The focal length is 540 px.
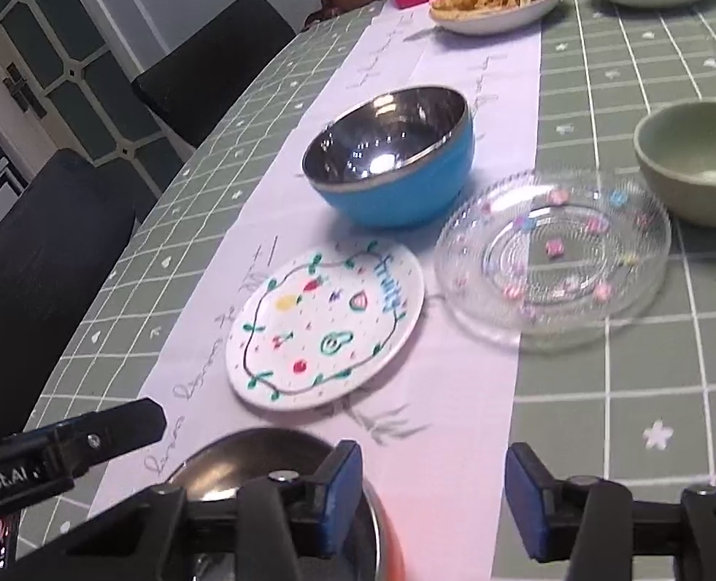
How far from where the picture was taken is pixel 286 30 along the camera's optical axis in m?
1.035

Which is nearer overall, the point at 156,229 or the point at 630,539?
the point at 630,539

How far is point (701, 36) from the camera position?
1.469 ft

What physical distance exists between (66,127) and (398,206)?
1.902 metres

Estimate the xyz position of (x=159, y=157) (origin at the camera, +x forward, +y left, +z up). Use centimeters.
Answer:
(176.9, 69.2, 45.8)

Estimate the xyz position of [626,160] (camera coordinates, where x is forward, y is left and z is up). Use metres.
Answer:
(0.359, -0.193, 0.099)

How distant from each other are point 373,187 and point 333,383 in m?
0.125

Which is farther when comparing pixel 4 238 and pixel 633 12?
pixel 4 238

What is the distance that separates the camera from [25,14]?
1423mm

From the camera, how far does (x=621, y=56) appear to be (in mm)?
472

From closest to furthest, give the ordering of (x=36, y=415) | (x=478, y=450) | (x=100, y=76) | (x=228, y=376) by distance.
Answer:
1. (x=478, y=450)
2. (x=228, y=376)
3. (x=36, y=415)
4. (x=100, y=76)

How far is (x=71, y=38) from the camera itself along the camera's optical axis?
1.464m

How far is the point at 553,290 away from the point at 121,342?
38.1 cm

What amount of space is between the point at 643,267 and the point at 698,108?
0.394 ft

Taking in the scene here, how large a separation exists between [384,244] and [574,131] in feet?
0.609

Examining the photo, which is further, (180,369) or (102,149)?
(102,149)

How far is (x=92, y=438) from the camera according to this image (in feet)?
0.549

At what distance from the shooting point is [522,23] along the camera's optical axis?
582 millimetres

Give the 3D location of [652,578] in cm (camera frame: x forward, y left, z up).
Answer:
(17.0, -11.3, -11.4)

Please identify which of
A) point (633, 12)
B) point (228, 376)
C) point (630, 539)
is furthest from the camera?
point (633, 12)

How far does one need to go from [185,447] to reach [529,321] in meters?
0.237

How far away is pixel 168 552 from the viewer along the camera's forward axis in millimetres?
69

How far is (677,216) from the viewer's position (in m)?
0.299
